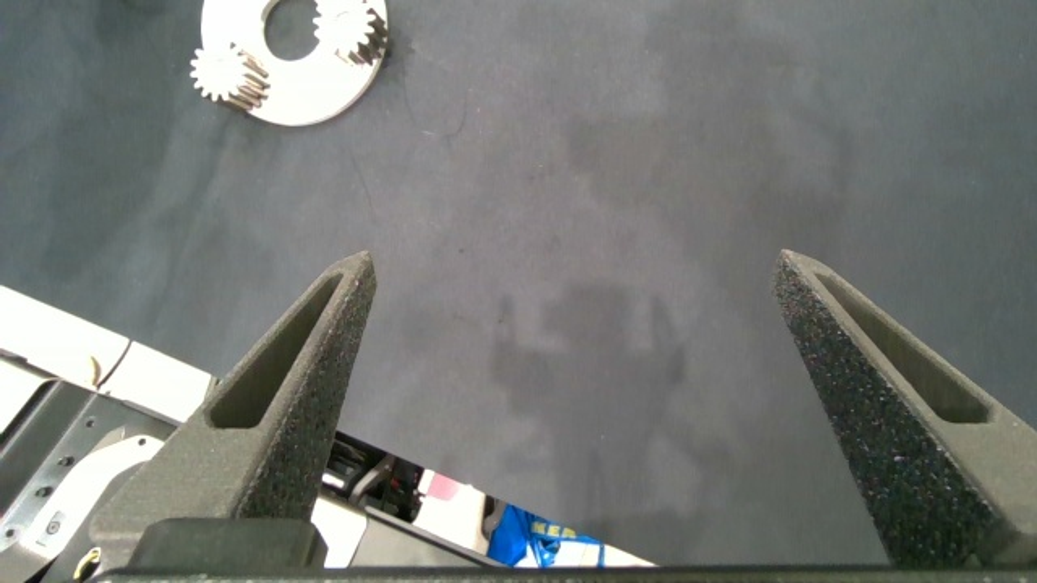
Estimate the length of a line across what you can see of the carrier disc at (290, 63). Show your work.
True size: about 13.7 cm
Edges: (192, 63), (381, 63)
Size in the image = 381 - 192 = 189 px
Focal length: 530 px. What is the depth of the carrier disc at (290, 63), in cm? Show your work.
Depth = focal length * true size / size in the image = 530 * 13.7 / 189 = 38.4 cm
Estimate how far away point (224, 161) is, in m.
0.394
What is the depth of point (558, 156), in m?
0.366
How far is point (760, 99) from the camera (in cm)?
35.0
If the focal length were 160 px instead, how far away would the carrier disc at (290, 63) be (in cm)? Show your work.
Depth = focal length * true size / size in the image = 160 * 13.7 / 189 = 11.6 cm
